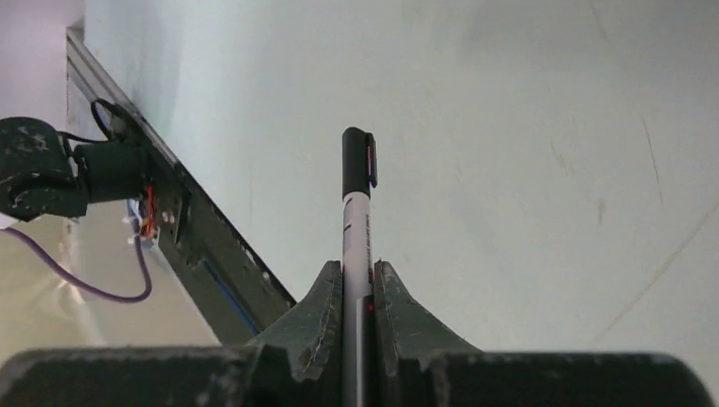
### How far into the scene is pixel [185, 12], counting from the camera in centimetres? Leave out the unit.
39.5

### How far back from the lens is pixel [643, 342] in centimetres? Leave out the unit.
17.1

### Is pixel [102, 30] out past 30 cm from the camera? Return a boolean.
true

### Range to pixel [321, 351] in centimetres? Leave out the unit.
7.3

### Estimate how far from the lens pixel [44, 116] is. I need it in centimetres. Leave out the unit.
68.6

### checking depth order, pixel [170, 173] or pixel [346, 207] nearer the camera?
pixel [346, 207]

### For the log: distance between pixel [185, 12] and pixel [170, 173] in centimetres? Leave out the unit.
15.5

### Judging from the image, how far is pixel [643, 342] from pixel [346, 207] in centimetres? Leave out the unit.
13.1

